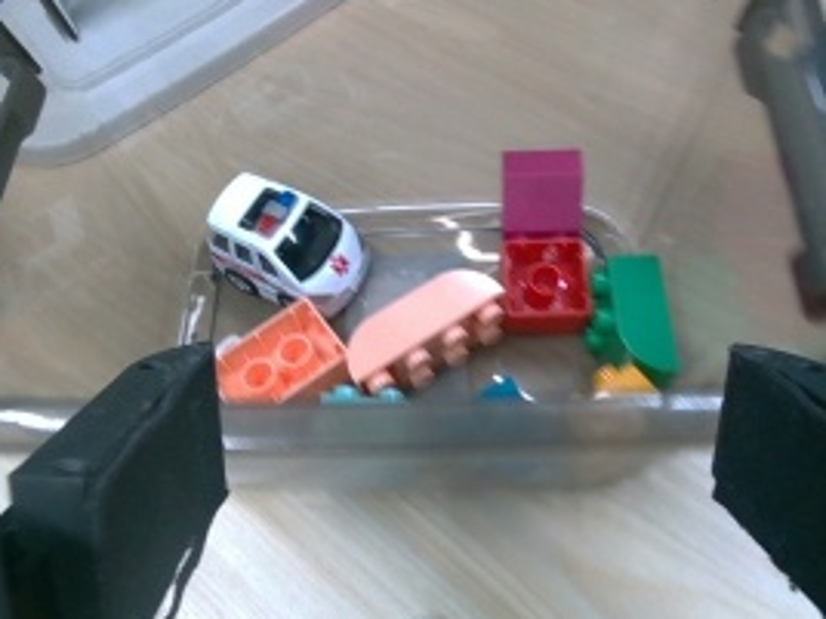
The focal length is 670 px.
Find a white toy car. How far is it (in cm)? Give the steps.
Position in the image: (288, 254)
Edges: (211, 210), (359, 285)
Size in pixels = √((359 − 211)² + (285 − 210)²) = 166 px
Physical size ≈ 6.6 cm
Depth = focal length × physical size ÷ size in pixels = 670 × 6.6 ÷ 166 = 26.6 cm
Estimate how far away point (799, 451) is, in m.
0.081
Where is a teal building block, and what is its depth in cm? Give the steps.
Position in the image: (630, 331)
Edges: (593, 320), (670, 320)
Size in pixels = 670 − 593 = 77 px
Physical size ≈ 2.7 cm
Depth = focal length × physical size ÷ size in pixels = 670 × 2.7 ÷ 77 = 23.5 cm
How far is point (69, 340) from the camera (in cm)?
29.5
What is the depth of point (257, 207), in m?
0.262
